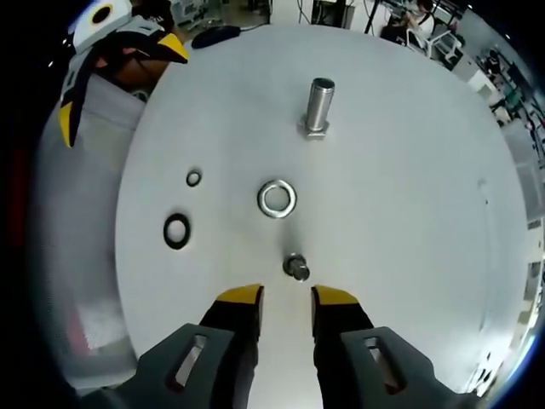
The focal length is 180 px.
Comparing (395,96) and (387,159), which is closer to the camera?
(387,159)

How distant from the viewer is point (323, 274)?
0.146m

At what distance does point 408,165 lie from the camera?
169 mm

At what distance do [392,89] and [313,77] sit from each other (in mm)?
134

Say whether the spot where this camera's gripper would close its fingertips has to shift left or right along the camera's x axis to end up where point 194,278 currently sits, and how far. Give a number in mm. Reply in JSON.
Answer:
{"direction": "left", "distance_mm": 83}

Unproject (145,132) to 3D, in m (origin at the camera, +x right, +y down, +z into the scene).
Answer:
(-0.194, -0.110, 0.192)

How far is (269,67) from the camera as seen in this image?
0.211 meters

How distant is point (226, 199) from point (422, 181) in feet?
0.731

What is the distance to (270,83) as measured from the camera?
0.201 metres

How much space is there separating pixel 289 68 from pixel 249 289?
280 mm

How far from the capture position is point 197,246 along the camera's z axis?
15.4 centimetres

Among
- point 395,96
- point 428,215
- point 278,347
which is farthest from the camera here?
point 395,96

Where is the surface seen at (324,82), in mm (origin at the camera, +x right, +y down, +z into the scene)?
(37, -101, 116)

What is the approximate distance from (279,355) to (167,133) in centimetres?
28.3

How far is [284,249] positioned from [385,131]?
0.599ft

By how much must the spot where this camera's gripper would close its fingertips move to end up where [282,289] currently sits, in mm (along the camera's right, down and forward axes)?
(-1, 8, 18)

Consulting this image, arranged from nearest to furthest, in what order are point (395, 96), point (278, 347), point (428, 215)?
point (278, 347)
point (428, 215)
point (395, 96)

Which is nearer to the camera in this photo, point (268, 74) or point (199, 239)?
point (199, 239)

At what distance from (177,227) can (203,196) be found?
41 millimetres

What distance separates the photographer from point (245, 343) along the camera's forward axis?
2.38 inches

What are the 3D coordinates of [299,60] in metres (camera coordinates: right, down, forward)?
(0.033, -0.234, 0.216)

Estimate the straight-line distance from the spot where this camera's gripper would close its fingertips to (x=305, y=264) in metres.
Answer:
0.028

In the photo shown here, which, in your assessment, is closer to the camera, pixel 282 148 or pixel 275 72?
pixel 282 148

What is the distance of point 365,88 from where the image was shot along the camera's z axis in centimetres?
20.0

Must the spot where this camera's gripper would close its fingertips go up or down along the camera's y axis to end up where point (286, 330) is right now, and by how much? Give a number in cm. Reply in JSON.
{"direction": "down", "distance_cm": 4.7}

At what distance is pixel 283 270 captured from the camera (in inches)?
5.80

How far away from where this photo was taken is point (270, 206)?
16.0 cm
